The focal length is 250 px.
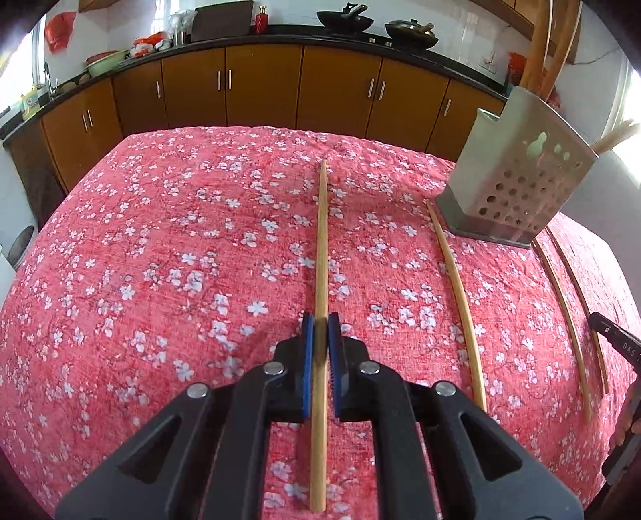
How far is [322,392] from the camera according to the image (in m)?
0.107

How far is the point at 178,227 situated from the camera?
0.532ft

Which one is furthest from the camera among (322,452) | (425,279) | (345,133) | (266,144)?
(345,133)

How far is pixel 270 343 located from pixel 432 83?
139.3 centimetres

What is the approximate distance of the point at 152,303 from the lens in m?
0.123

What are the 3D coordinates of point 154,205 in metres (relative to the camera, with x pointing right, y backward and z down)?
(-0.143, -0.174, -0.049)

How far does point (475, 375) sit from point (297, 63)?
1286 mm

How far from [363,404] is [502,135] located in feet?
0.618

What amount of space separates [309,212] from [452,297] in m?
0.124

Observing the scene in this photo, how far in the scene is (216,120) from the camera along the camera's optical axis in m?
1.103

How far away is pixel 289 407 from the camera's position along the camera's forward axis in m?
0.065

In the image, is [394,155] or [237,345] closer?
[237,345]

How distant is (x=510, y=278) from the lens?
17.4 centimetres

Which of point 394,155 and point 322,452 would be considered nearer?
point 322,452

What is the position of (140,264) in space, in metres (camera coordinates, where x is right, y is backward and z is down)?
(-0.123, -0.138, 0.002)

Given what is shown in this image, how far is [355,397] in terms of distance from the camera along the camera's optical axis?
70 mm

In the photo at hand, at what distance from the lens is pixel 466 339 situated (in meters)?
0.133

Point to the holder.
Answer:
(517,192)
